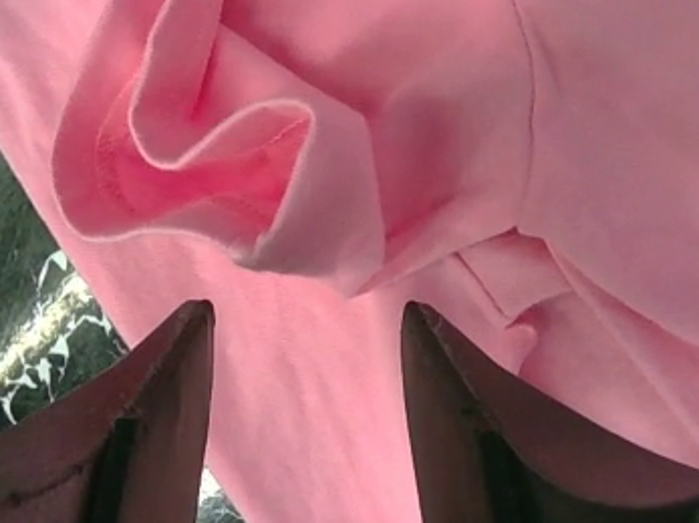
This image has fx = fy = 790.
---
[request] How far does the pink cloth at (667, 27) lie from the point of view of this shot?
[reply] 15 centimeters.
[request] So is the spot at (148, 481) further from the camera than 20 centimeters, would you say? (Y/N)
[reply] N.
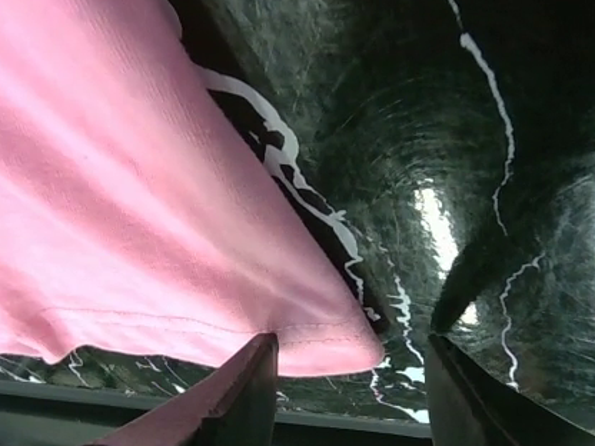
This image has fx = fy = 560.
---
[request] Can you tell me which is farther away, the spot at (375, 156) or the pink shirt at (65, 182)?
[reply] The pink shirt at (65, 182).
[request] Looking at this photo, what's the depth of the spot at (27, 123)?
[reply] 13 centimeters.
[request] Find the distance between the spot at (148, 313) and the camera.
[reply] 17 centimeters.
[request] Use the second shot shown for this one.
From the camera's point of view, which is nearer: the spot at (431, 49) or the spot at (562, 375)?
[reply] The spot at (431, 49).
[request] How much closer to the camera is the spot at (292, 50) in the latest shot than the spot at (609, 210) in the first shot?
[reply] 6 centimeters.
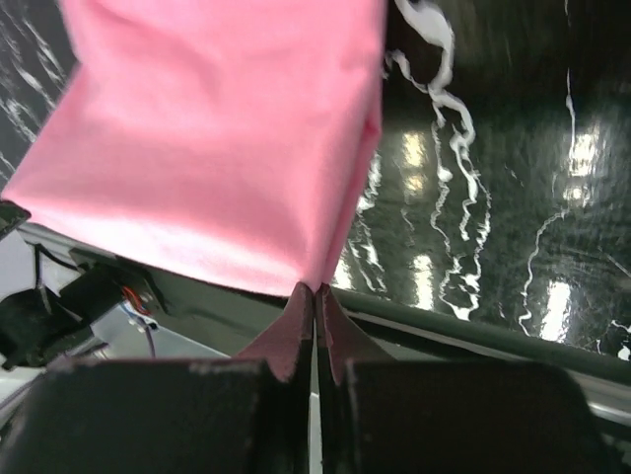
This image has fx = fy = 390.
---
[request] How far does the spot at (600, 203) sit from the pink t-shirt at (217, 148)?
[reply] 19 centimeters.
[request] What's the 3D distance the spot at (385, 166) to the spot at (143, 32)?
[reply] 17 centimeters.
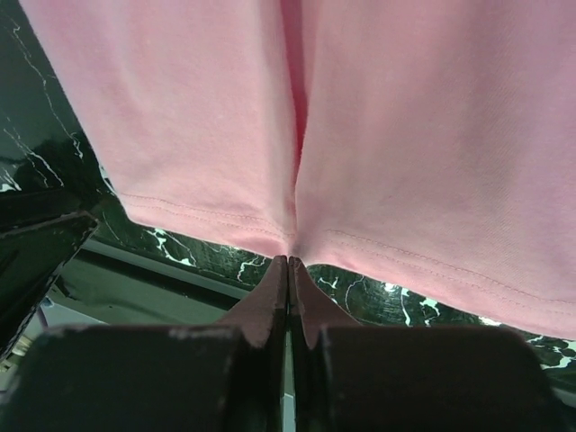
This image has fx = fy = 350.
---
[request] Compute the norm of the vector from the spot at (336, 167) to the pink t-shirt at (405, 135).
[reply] 3 centimeters.
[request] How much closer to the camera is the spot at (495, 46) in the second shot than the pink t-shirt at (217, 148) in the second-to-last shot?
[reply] 12 centimeters.
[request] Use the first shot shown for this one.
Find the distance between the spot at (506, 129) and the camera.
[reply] 16 centimeters.
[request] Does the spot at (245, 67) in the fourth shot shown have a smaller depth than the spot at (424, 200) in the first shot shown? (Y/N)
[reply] Y.
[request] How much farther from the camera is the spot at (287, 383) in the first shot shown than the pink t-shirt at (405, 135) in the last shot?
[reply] 11 centimeters.
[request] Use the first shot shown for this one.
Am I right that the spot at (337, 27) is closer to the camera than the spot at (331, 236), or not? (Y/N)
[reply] N.
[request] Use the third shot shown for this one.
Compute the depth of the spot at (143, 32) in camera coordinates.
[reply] 23 centimeters.
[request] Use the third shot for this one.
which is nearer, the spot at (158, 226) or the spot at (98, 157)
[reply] The spot at (158, 226).
